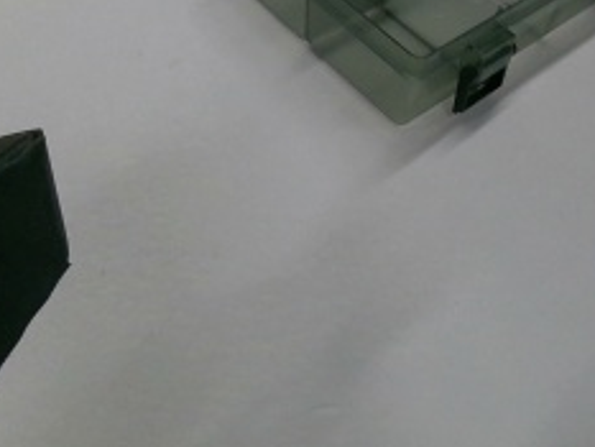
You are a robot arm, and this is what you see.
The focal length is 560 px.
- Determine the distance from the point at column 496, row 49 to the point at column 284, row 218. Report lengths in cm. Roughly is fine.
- 11 cm
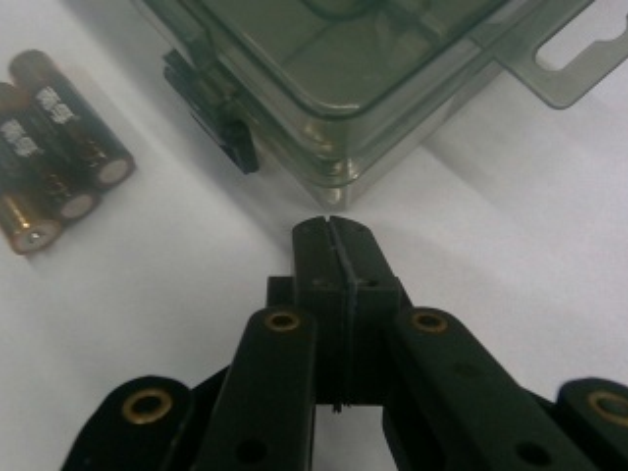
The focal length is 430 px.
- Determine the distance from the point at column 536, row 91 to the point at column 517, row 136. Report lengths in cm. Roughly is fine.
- 4 cm
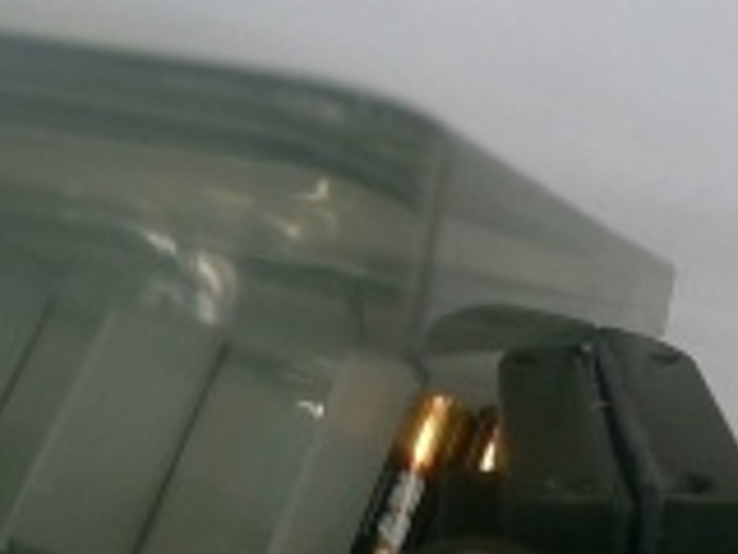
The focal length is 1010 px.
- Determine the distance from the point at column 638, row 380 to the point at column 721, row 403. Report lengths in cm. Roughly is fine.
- 11 cm
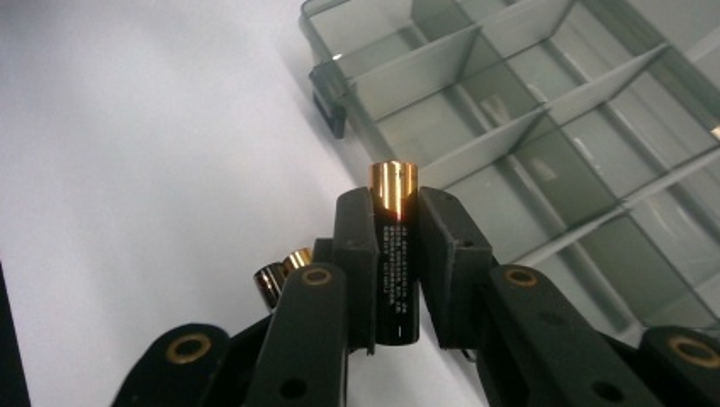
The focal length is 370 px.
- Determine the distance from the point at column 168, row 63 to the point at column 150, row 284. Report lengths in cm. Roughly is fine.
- 13 cm
